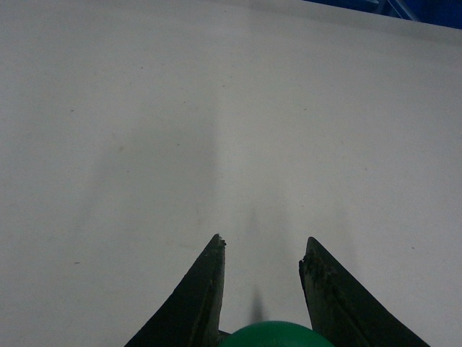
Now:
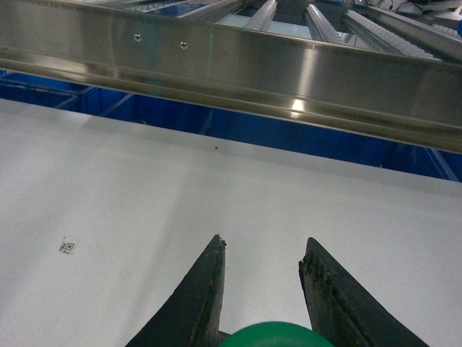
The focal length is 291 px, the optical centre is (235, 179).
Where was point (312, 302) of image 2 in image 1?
on the gripper
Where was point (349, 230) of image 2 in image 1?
[326, 90]
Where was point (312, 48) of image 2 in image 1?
out of view
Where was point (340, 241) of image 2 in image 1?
[313, 103]
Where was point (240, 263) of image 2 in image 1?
[156, 138]
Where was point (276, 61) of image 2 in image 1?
out of view
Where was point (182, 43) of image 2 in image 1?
out of view
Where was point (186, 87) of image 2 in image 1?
out of view
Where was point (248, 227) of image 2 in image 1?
[171, 87]
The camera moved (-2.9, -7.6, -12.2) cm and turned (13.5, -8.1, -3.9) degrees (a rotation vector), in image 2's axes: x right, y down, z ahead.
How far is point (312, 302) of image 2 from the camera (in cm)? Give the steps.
Same point in image 1: it moves with the camera, so can't triangulate
Estimated depth ~ 8.9 cm
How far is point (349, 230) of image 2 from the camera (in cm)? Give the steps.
Same point in image 1: (326, 90)
Lens distortion: small
Corrected for the turn = (326, 90) rotated by (-13.5, 8.1, 3.9) degrees = (373, 166)
Disparity in y = 166 - 230 = -64 px
Pixels from centre = 166 - 179 = -13 px
Depth = (focal length * move down - pixels from centre * move ahead) / disparity = (291 * (-7.6) - (-13) * (-12.2)) / (-64) = (-2211.6 - 158.6) / (-64) = -2370.2 / (-64) = 37.0 cm
